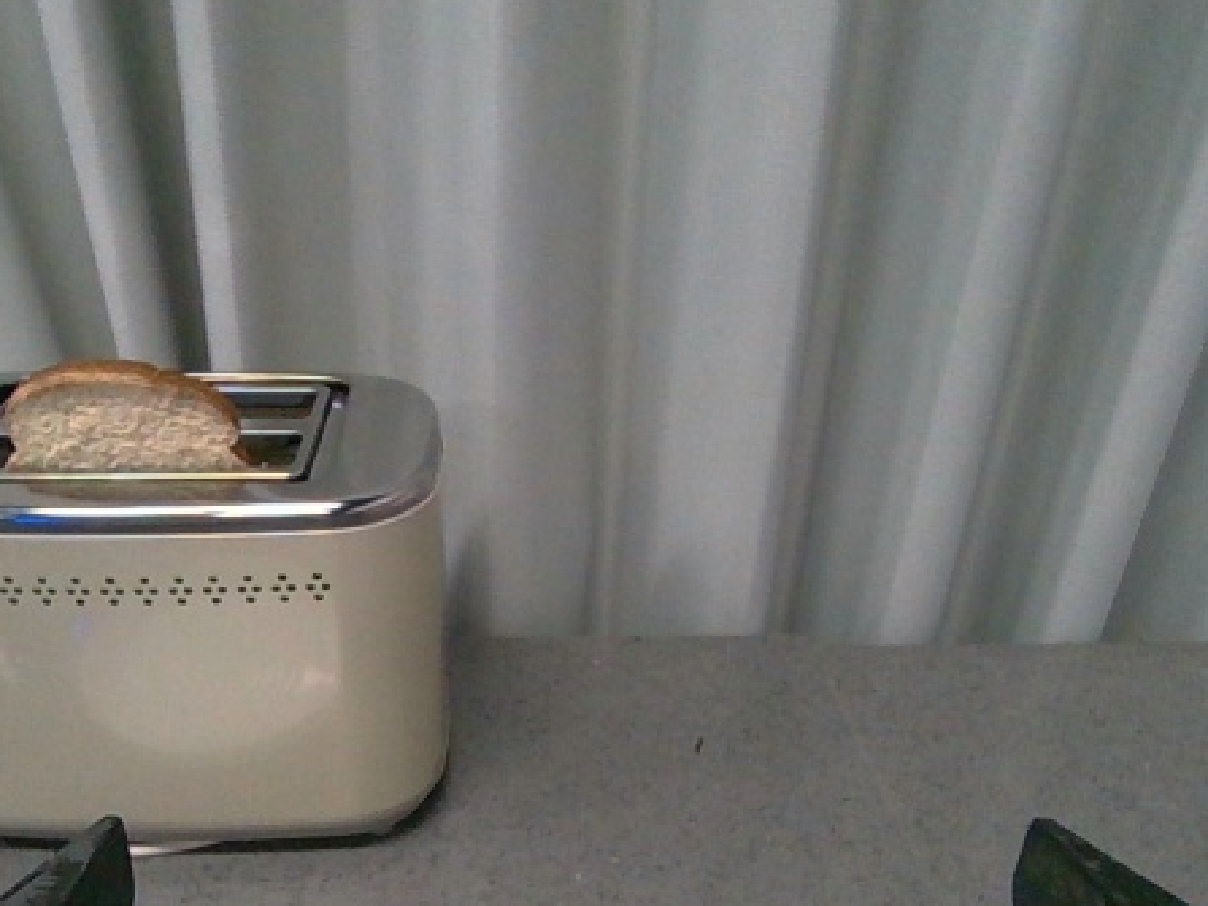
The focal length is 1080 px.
Query: Measure the width of the bread at pixel 122,417 from the image.
Result: 4.7 centimetres.
Query: What is the real-world size of the bread at pixel 122,417 at its longest?
Result: 9.3 centimetres.
Query: Give me the range from the camera to the toaster at pixel 149,658.
Result: 44.1 centimetres.
